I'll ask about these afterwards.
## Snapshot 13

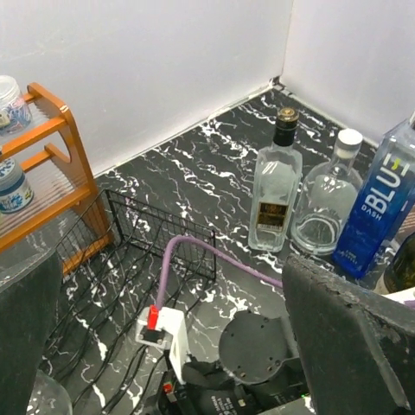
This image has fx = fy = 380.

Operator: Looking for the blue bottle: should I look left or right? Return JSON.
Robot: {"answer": "right"}
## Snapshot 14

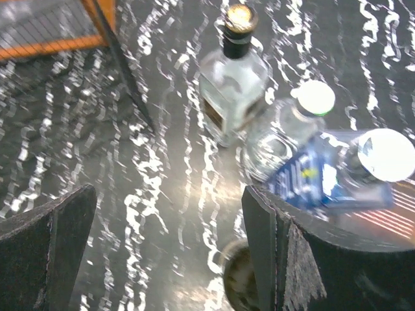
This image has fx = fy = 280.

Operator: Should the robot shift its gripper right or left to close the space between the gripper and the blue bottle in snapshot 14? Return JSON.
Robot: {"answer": "right"}
